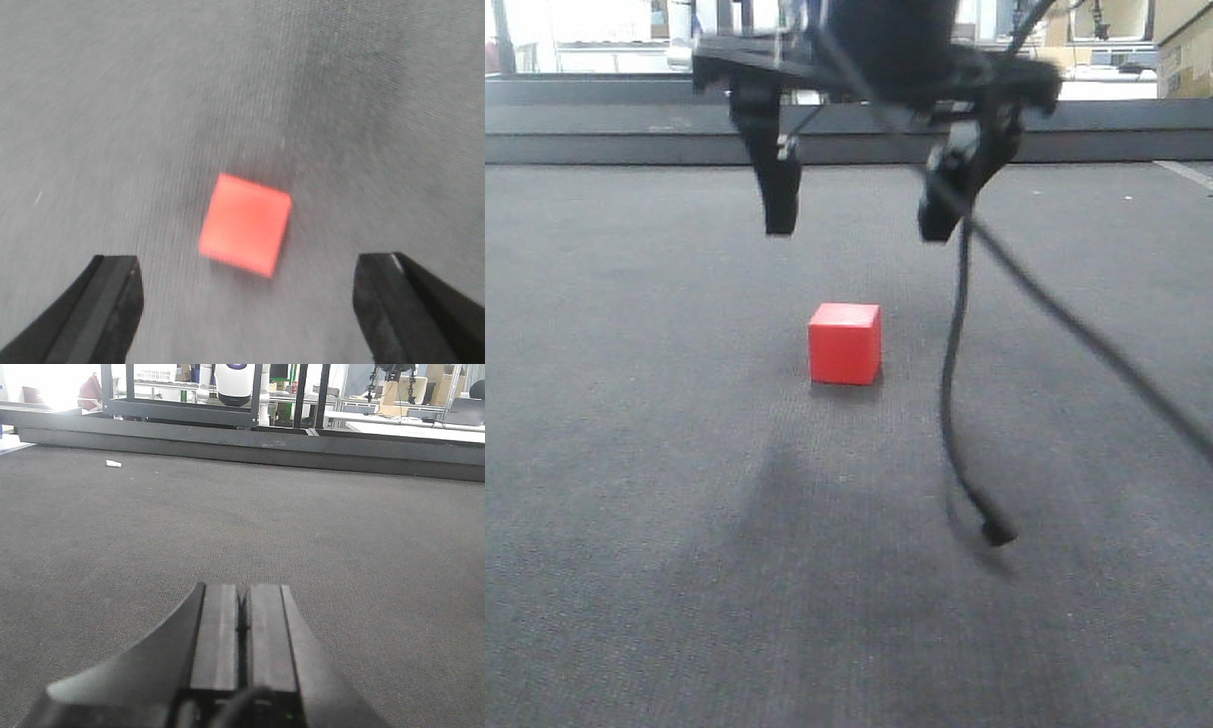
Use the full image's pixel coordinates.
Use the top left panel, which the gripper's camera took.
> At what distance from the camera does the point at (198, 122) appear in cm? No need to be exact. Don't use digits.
Twenty-one centimetres
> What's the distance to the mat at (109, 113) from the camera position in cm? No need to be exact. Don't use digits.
Twenty-two centimetres
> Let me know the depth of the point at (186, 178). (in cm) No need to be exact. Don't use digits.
Twenty-one centimetres
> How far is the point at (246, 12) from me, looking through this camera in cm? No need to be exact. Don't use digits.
Twenty-one centimetres
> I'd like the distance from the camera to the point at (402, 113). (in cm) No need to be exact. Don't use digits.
Twenty-one centimetres
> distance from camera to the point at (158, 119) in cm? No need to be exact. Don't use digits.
Twenty-two centimetres
